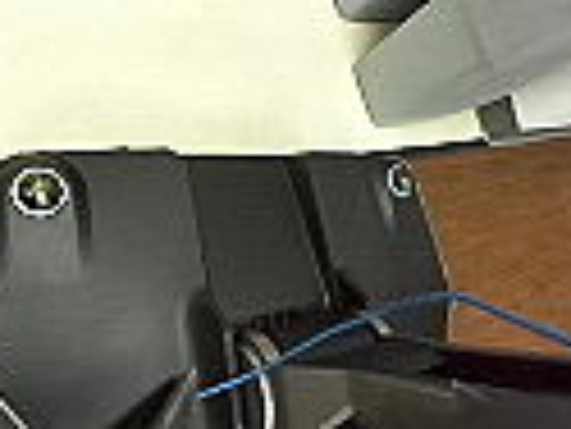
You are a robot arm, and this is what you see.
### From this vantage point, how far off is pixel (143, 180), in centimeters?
49.7

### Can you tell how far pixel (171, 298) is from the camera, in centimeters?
46.9

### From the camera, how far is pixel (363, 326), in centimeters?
47.3

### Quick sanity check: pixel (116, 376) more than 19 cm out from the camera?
Yes

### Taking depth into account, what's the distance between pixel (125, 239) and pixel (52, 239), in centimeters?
7.6

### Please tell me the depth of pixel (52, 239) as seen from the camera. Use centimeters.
43.0

